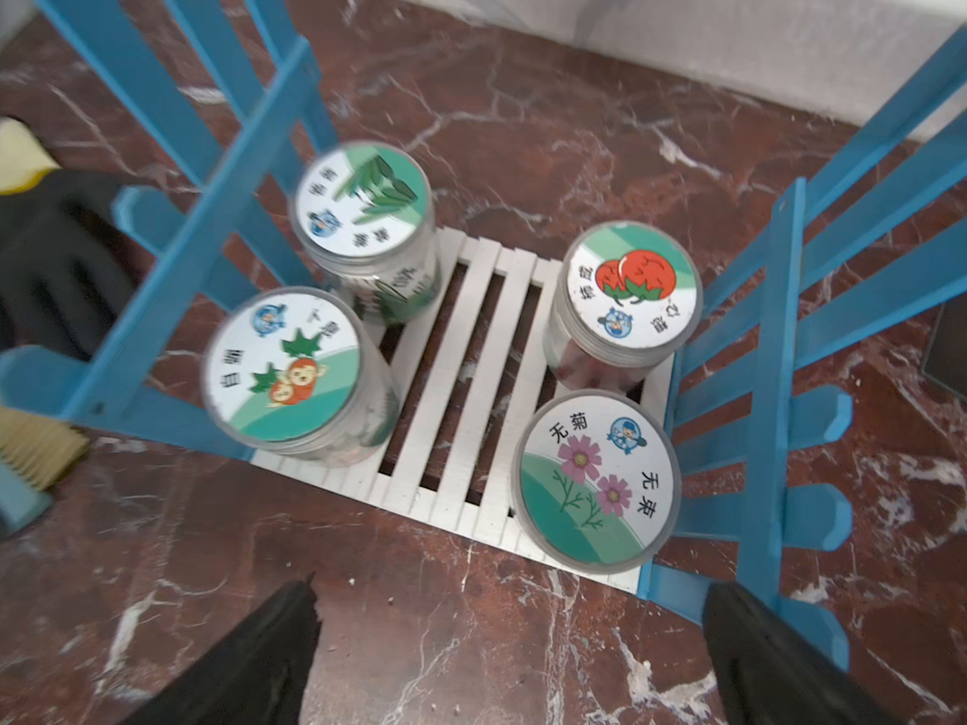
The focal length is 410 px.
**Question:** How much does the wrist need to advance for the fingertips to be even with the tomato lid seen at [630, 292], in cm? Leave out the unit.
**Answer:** 16.7

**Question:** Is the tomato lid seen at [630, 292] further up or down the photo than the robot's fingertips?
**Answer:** up

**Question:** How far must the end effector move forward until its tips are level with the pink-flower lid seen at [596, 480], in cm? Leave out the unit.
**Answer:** 9.5

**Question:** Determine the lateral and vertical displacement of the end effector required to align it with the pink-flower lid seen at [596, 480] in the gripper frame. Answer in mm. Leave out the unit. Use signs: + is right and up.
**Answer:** [41, -50]

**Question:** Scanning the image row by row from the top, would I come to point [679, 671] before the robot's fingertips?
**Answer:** no

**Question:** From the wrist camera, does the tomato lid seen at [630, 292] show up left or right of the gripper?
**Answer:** right

